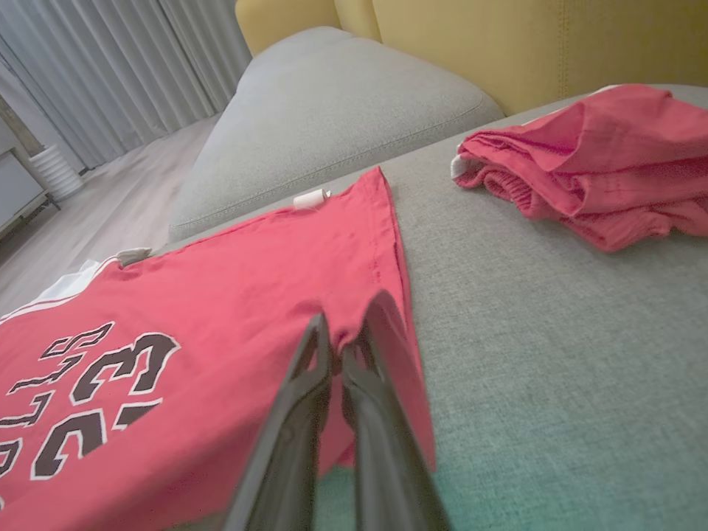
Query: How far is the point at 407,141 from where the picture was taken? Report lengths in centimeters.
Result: 51.7
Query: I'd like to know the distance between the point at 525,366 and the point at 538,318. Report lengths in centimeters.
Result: 2.6
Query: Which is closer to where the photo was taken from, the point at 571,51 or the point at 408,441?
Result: point at 408,441
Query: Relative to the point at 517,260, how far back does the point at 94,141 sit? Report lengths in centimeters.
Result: 314.6
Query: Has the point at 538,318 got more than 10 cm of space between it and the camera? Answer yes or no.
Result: yes
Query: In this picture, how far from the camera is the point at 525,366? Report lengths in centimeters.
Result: 14.9
